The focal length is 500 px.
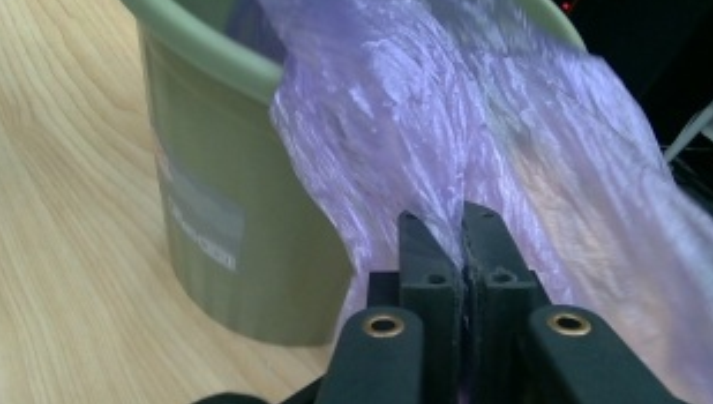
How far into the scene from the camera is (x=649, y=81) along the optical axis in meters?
1.509

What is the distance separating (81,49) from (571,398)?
19.05 inches

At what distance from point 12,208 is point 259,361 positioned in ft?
0.580

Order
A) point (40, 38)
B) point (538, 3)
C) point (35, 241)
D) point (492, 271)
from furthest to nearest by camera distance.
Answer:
point (40, 38), point (35, 241), point (538, 3), point (492, 271)

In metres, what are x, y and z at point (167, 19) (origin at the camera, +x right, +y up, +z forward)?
(-0.055, 0.054, 0.154)

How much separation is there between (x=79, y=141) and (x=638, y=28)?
172.0cm

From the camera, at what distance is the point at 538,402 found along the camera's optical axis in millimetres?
67

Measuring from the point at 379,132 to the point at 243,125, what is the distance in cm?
7.5

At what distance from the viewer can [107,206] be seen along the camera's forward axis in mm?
340

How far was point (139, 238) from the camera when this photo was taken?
32.9cm

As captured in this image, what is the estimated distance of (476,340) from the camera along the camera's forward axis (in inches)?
3.05

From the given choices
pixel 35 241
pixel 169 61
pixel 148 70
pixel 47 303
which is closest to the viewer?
pixel 169 61

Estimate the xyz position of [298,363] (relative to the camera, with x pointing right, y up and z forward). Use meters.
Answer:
(-0.033, -0.096, 0.301)

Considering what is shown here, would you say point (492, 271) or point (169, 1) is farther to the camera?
point (169, 1)

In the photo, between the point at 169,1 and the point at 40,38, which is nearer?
the point at 169,1

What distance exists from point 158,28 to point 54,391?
0.199 m

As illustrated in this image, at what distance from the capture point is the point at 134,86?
424 mm

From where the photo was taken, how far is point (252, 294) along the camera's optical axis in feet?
0.861

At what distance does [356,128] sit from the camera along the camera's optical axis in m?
0.117

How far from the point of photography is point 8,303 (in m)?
0.283

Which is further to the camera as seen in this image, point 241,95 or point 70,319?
point 70,319

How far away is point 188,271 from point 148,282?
0.125 ft

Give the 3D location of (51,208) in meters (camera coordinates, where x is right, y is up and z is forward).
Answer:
(-0.187, -0.004, 0.328)
